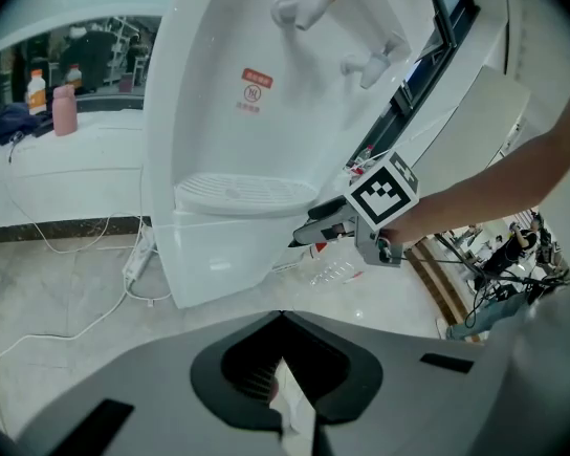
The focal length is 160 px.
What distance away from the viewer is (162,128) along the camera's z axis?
0.100 metres

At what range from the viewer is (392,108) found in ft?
3.246

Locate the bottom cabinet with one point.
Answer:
[214,262]

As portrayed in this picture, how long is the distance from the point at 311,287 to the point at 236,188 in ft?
2.113

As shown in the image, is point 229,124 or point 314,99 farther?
point 314,99

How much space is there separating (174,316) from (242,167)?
1.613 ft

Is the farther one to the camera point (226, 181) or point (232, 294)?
point (232, 294)

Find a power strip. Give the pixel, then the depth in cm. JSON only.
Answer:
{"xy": [138, 262], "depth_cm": 40.9}

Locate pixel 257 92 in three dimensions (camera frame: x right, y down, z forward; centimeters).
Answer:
(-3.0, -14.5, 14.0)

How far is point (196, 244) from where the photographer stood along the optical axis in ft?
0.748

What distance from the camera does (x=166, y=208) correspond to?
6.20 inches

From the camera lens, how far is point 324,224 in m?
0.246

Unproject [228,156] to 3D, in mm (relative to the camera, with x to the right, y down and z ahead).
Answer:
(-70, -89, 183)

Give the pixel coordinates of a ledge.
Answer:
(66, 164)

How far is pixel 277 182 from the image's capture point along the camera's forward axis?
24.7cm

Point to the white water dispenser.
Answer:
(265,102)

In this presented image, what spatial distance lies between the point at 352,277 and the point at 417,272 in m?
1.620

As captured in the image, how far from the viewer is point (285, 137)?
203 millimetres

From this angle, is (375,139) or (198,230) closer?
(198,230)

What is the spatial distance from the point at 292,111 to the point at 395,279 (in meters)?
1.461

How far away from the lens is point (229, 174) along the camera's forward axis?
20.3 centimetres
